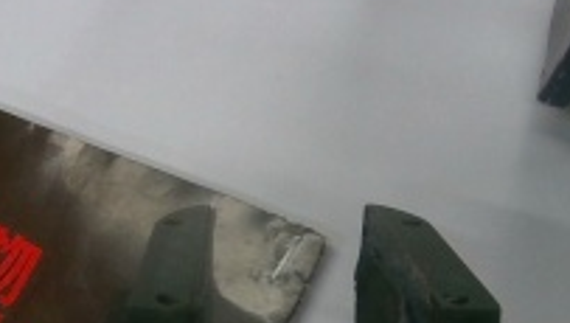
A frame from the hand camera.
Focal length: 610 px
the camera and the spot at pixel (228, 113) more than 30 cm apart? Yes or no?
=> no
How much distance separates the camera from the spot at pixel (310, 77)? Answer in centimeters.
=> 17 cm
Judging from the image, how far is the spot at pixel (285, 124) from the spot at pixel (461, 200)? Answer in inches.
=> 2 in
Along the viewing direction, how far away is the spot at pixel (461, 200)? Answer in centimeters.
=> 14 cm
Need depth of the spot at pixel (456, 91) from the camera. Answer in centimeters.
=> 16 cm
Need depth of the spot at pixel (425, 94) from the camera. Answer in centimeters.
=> 16 cm
